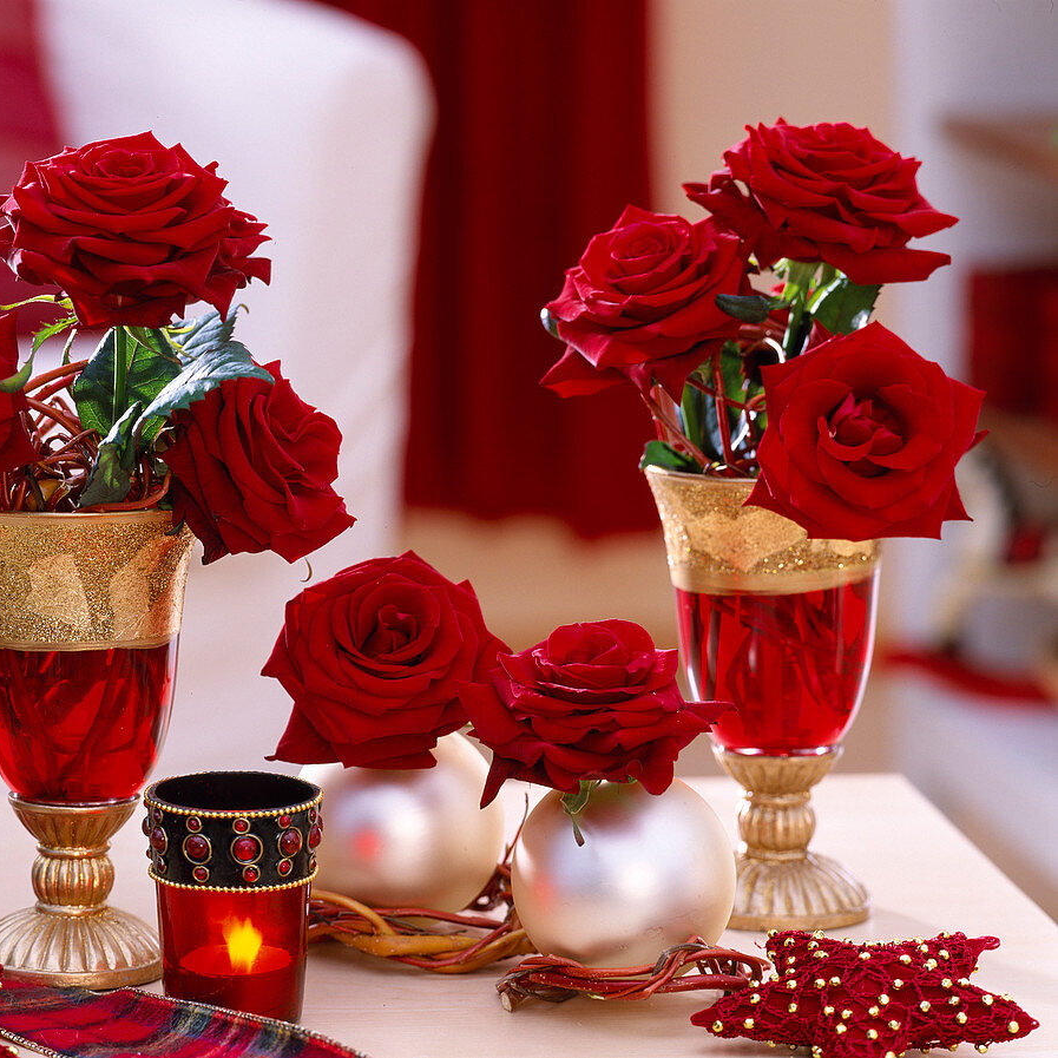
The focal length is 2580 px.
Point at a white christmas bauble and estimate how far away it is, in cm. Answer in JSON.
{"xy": [622, 874], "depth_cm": 94.7}
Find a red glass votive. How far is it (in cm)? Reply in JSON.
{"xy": [235, 886], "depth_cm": 90.8}
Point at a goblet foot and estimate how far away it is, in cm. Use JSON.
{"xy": [74, 905], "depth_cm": 99.5}
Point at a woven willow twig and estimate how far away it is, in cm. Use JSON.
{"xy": [630, 977], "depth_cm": 95.0}
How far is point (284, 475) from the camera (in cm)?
93.8
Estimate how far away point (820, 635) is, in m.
1.049
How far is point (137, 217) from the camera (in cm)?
89.7
